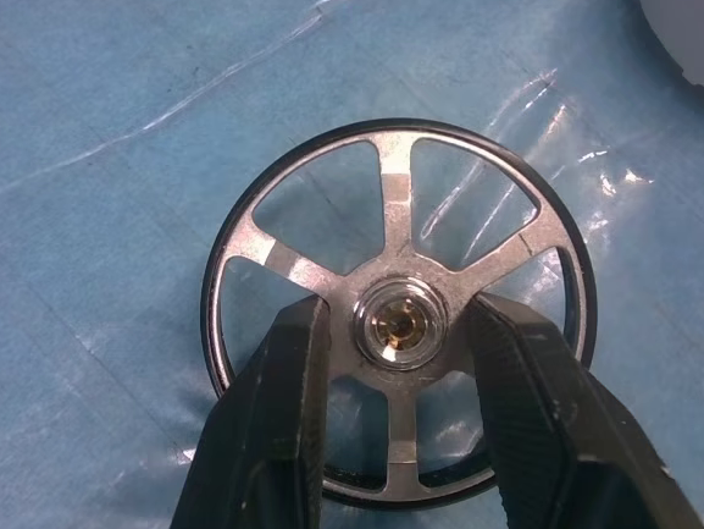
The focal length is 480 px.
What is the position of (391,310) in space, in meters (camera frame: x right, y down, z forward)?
(0.008, 0.010, 0.103)

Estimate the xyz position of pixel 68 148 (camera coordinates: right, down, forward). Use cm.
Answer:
(-7.9, -3.3, 13.2)

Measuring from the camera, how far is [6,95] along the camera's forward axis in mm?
133

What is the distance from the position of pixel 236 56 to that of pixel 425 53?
59 mm

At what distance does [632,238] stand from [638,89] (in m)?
0.052

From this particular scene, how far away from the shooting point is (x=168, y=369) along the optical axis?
0.390 feet

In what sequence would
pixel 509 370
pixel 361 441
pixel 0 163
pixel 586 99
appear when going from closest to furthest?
pixel 509 370 < pixel 361 441 < pixel 0 163 < pixel 586 99

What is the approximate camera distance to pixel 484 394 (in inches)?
3.50

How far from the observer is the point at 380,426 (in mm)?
106

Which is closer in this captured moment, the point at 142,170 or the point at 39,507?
the point at 39,507

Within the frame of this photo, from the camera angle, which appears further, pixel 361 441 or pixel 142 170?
pixel 142 170

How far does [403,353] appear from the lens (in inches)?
4.06

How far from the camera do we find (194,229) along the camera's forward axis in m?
0.128

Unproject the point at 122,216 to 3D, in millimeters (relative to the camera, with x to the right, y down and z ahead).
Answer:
(-62, -13, 129)

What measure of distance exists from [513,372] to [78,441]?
0.102 metres

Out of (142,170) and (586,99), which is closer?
(142,170)

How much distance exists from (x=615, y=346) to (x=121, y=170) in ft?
0.476

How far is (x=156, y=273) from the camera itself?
125 mm

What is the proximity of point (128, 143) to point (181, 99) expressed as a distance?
0.065ft

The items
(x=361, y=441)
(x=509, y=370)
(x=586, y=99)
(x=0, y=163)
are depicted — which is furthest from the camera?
(x=586, y=99)

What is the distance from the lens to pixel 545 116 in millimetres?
151

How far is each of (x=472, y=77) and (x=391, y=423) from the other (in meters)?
0.109

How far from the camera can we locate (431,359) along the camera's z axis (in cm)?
10.3
